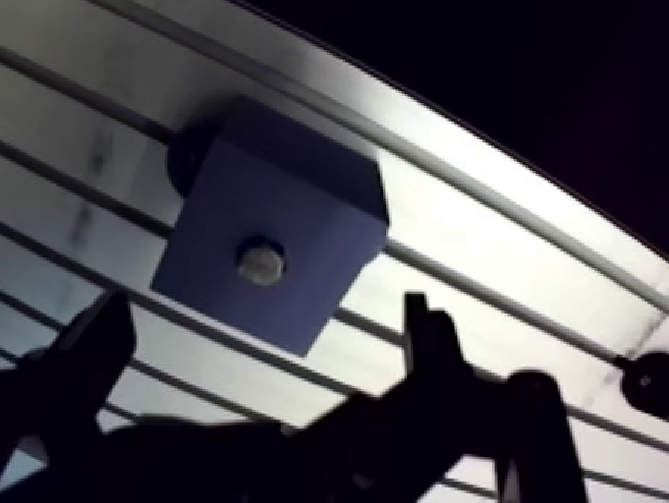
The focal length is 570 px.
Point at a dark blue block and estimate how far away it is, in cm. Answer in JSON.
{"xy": [286, 188], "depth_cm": 20.8}
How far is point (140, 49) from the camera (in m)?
0.246
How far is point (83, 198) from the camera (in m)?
0.280
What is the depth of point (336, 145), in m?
0.269
